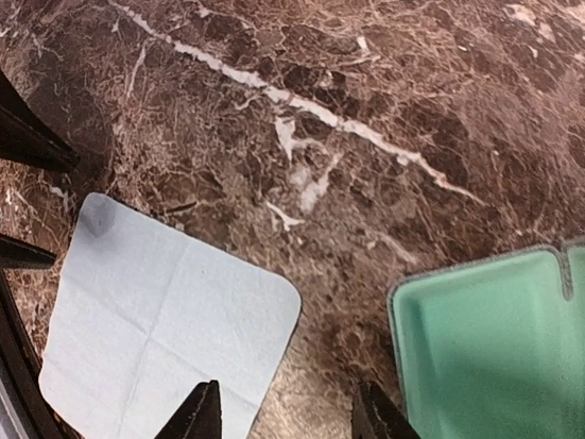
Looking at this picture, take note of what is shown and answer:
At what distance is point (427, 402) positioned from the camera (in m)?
0.121

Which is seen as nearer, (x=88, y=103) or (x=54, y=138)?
(x=54, y=138)

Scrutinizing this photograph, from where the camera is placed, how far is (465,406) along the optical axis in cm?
11.8

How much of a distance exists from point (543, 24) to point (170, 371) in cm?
24.2

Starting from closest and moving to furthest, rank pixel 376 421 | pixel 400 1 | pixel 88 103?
pixel 376 421 < pixel 400 1 < pixel 88 103

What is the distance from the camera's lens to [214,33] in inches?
6.87

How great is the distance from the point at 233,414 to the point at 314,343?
5.0cm

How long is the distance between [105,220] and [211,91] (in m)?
0.087

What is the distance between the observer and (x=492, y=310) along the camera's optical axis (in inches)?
4.75

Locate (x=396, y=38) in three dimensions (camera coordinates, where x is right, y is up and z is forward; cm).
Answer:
(4.8, 8.2, 14.7)

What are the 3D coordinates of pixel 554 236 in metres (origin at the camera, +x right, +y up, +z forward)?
(0.104, -0.007, 0.119)

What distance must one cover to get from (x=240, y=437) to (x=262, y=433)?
0.011 metres

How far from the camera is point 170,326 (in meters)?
0.157

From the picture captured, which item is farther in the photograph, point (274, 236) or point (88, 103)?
point (88, 103)

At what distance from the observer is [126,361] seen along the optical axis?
0.527ft

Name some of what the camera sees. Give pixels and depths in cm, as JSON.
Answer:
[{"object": "open grey case", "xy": [497, 352], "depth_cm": 11.8}]

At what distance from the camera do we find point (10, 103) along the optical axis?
120mm

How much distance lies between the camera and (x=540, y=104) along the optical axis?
0.126 meters
